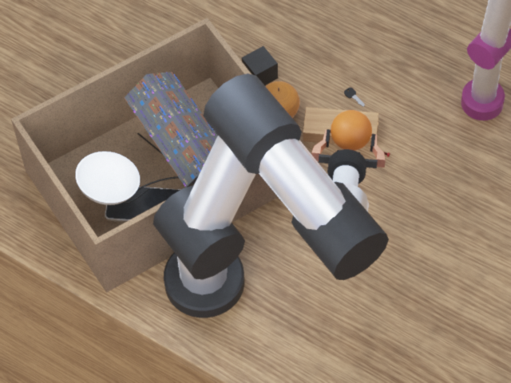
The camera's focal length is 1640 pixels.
the box at column 173, row 124 camera range: 279 cm
sensor-to-key at column 352, row 94 distance: 305 cm
distance from the point at column 8, row 317 to the box at column 173, row 124: 120 cm
3D distance between the key at column 352, row 94 and the bowl at column 107, row 178: 50 cm
the bowl at column 107, row 178 depth (from camera): 289 cm
est. distance the cube at column 261, row 65 to the point at column 95, row 88: 33 cm
the point at column 100, row 216 camera range: 293 cm
range to the cube at column 261, row 65: 304 cm
